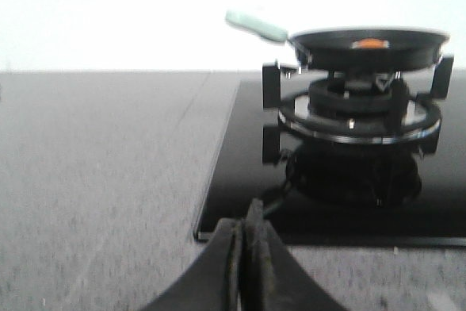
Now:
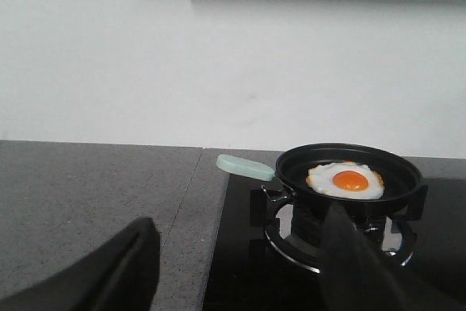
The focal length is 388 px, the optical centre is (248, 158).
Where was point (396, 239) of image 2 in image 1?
[421, 116]
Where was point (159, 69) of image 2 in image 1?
out of view
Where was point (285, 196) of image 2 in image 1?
[300, 71]
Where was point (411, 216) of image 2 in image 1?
[436, 93]
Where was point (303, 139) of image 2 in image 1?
hidden
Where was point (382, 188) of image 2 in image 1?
hidden
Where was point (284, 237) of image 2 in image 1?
[300, 118]
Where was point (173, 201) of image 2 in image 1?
[181, 102]
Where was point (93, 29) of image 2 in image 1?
out of view
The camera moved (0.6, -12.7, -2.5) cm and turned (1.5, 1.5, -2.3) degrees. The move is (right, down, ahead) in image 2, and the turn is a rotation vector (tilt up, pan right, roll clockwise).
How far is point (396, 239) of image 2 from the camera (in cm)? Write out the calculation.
Same point in image 1: (421, 116)
Lens distortion: small
Without the rotation = (421, 116) rotated by (-1.5, -1.5, 2.3) degrees = (410, 133)
Shift in y = 133 - 239 = -106 px
Pixels from centre = 133 - 158 = -25 px
Depth = (focal length * move down - pixels from centre * move ahead) / shift = (388 * (-12.7) - (-25) * (-2.5)) / (-106) = (-4927.6 - 62.5) / (-106) = -4990.1 / (-106) = 47.1 cm
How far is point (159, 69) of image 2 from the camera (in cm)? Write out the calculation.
Same point in image 1: out of view, so can't triangulate
Depth ~ 68.7 cm
